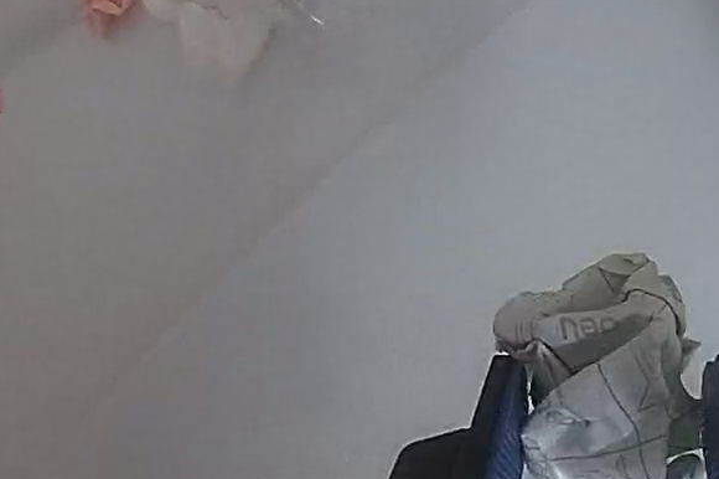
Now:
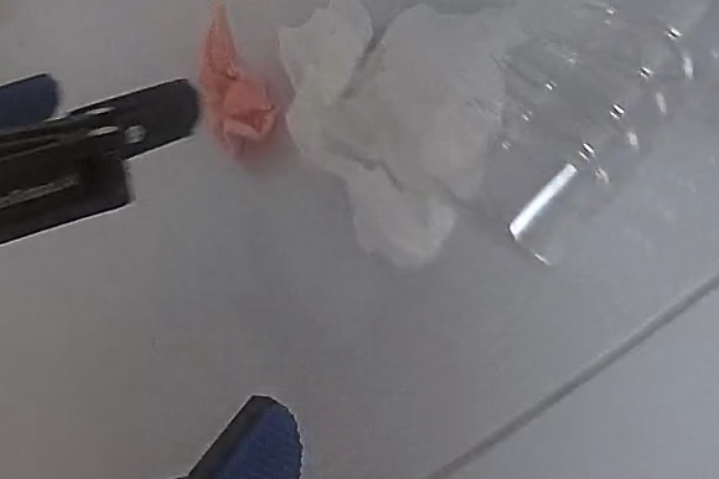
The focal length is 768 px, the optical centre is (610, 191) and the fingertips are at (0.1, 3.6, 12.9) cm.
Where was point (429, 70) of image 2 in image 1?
out of view
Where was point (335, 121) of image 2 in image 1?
out of view
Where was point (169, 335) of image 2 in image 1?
[46, 182]
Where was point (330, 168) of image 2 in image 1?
[169, 15]
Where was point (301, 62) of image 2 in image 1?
out of view
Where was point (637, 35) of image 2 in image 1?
out of view
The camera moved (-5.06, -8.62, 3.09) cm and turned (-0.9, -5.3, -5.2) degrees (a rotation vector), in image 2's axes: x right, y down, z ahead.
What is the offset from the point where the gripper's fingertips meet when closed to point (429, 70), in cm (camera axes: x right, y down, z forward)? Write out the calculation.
Same point in image 1: out of view, so can't triangulate
Depth ≈ 26.9 cm
Right of the camera ≈ -6.5 cm
Down from the camera ≈ -4.4 cm
From the fingertips = (right, down, depth) − fingertips = (-6.5, -4.4, 26.9) − (0.1, 3.6, 12.9) = (-6.6, -8.0, 14.0) cm
Would the fingertips close on that exact spot? no
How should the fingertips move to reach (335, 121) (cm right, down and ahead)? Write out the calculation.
Same point in image 1: out of view, so can't triangulate
Depth ≈ 26.4 cm
Right of the camera ≈ -9.9 cm
Down from the camera ≈ -2.5 cm
From the fingertips = (right, down, depth) − fingertips = (-9.9, -2.5, 26.4) − (0.1, 3.6, 12.9) = (-10.0, -6.1, 13.5) cm
Would the fingertips close on that exact spot? no
